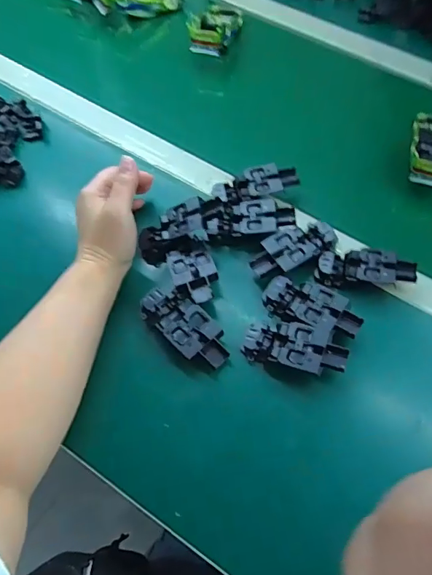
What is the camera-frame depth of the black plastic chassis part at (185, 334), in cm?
40.5
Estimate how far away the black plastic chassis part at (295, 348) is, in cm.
39.8
